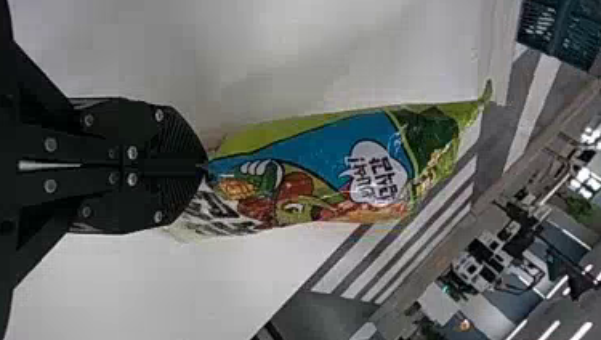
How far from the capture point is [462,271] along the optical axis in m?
8.283

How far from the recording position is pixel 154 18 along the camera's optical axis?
8.61 inches

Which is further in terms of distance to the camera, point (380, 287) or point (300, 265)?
point (380, 287)

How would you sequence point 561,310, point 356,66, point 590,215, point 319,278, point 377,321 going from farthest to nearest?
point 590,215, point 561,310, point 377,321, point 319,278, point 356,66

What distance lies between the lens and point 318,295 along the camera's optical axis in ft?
11.132

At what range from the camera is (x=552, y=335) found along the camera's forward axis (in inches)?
318.21

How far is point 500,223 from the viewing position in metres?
6.052

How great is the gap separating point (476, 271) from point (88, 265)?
9225 millimetres

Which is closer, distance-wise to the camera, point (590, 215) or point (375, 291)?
point (375, 291)

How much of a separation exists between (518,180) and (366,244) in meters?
5.045

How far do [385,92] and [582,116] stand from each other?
26.868 feet

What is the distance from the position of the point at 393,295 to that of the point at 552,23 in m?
6.418

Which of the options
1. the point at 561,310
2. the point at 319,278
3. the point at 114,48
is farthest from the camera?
the point at 561,310

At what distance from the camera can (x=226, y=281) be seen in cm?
45.4

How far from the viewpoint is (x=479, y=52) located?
19.85 inches

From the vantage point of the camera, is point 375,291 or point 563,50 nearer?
point 563,50

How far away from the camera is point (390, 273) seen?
487.2cm

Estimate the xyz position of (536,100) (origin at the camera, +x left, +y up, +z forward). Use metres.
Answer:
(-2.913, 0.863, 4.177)

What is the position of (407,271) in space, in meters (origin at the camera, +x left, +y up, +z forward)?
(-1.788, -1.694, 5.761)

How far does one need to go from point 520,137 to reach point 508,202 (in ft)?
6.179

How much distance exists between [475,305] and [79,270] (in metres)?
15.389

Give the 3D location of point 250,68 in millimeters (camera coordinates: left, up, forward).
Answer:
(40, 83, 282)

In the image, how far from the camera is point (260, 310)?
0.574 metres
